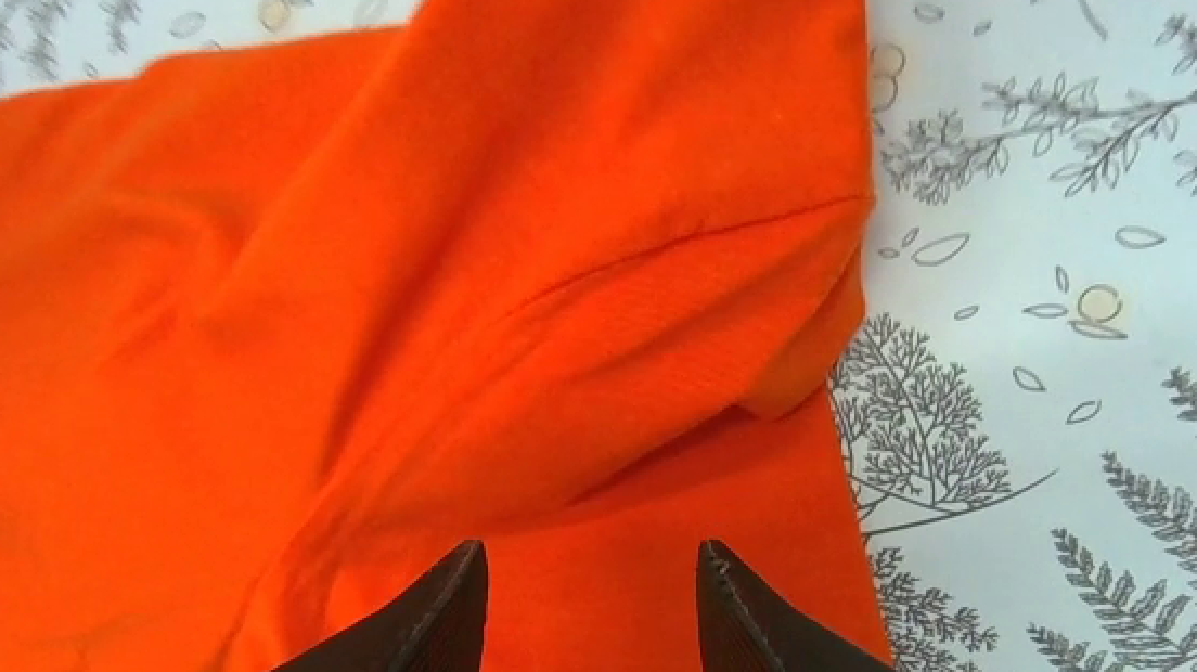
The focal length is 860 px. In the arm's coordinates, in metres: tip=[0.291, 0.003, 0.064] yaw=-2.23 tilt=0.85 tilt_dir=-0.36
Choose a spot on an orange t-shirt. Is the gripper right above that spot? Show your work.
Orange t-shirt: pixel (272, 321)
Where the gripper would land: (659, 520)
Error right in the picture ~ -0.079 m
Error up in the picture ~ 0.044 m
Picture right, in the arm's axes = (cos(yaw), sin(yaw)) = (cos(-2.23), sin(-2.23)) = (-0.612, -0.790)
Picture up, in the arm's axes = (-sin(yaw), cos(yaw)) = (0.790, -0.612)
Move = error right * picture right + error up * picture up = -0.079 * (-0.612, -0.790) + 0.044 * (0.790, -0.612) = (0.083, 0.035) m
New position = tip + move = (0.291, 0.003) + (0.083, 0.035) = (0.374, 0.038) m
Length of the move = sqrt(0.083**2 + 0.035**2) = 0.090 m
Lined up (within 0.02 m)? 0.090 >= 0.02, so no
